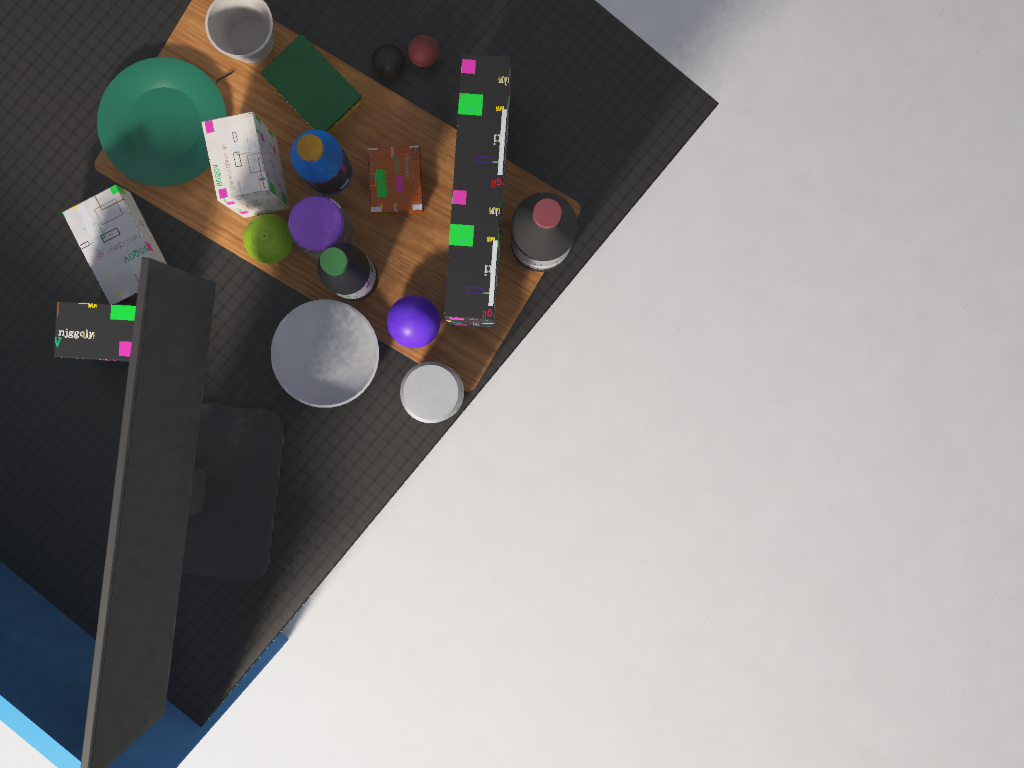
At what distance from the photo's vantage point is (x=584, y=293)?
8.251 ft

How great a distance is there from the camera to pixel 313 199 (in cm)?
171.5

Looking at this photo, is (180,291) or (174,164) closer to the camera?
(180,291)

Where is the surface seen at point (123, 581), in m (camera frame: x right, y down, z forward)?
(-0.385, 0.195, 1.414)

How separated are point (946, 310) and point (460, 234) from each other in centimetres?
122.5

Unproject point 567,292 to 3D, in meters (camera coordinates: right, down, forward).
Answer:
(0.098, -0.161, 2.515)

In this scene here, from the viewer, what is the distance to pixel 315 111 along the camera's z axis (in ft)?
5.889

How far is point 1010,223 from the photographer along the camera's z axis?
2519mm

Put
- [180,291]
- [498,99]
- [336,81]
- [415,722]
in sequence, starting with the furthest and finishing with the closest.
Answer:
[415,722], [336,81], [498,99], [180,291]

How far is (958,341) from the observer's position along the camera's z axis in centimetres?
251.8

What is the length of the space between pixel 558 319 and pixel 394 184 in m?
0.770

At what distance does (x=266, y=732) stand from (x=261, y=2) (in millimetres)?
1328

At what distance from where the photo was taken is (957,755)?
2.513 meters

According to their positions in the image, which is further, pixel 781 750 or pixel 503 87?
pixel 781 750

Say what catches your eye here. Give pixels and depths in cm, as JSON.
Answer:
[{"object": "cup", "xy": [241, 29], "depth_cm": 181.9}]

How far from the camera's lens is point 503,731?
2510mm

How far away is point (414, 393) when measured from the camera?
5.613 feet
